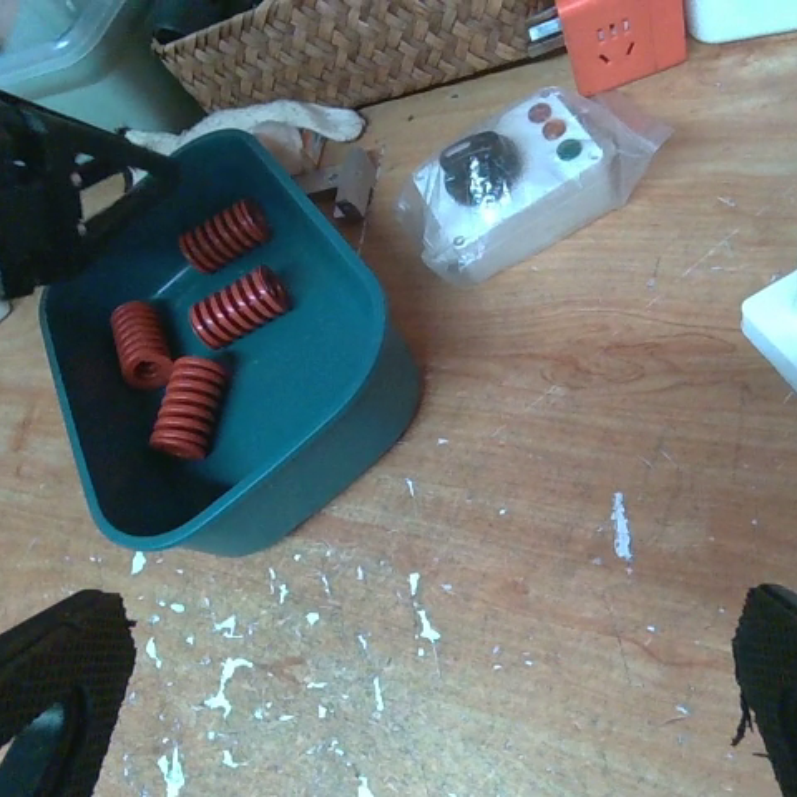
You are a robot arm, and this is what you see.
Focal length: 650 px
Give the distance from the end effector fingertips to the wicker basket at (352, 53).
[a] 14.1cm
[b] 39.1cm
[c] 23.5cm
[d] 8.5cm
[b] 39.1cm

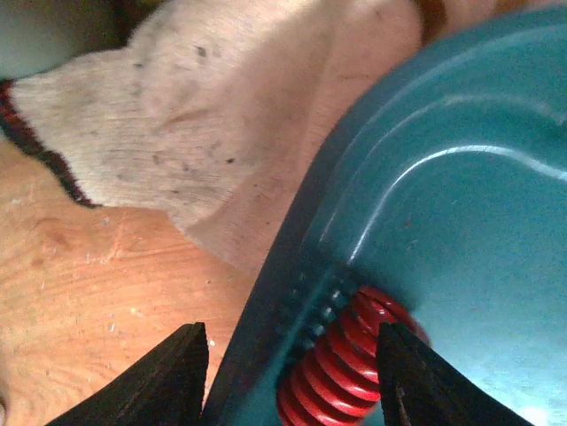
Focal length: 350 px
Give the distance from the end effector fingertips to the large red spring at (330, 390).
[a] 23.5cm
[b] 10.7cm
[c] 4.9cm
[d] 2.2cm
[d] 2.2cm

